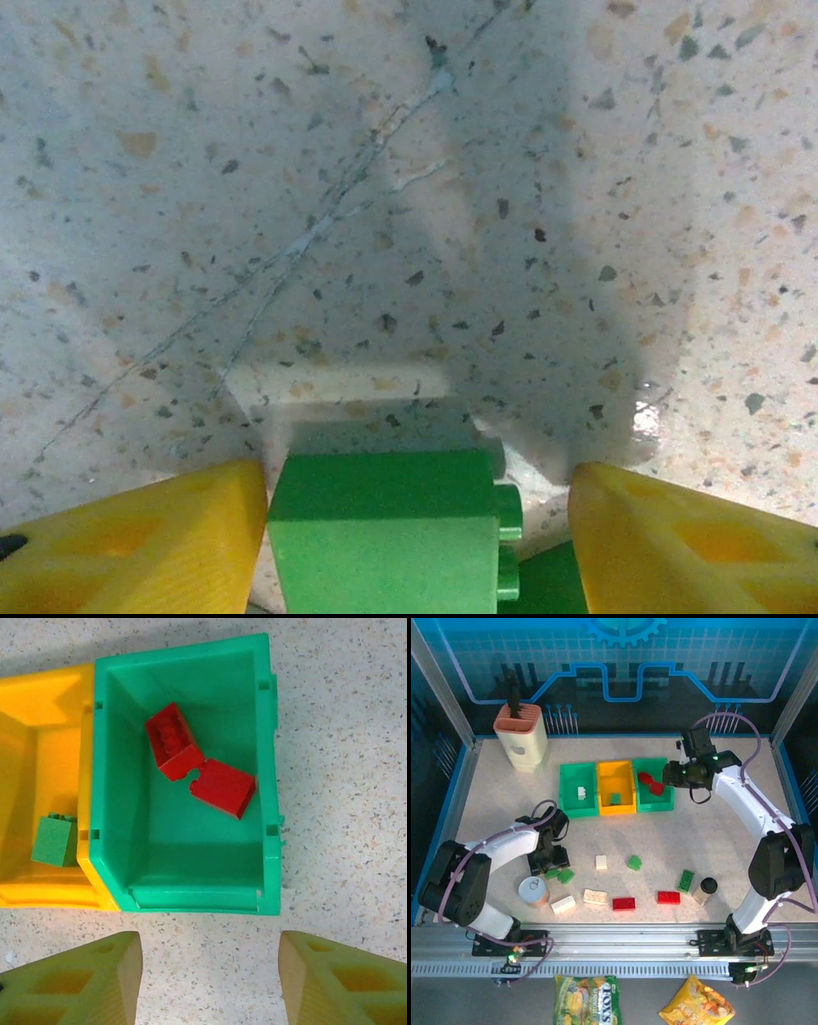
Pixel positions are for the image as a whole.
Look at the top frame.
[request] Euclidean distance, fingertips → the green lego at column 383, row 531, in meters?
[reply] Approximately 0.015 m.
